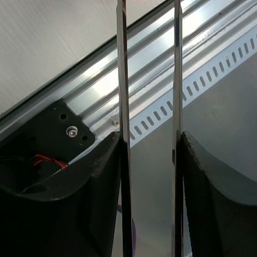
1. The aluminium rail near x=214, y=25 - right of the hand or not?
yes
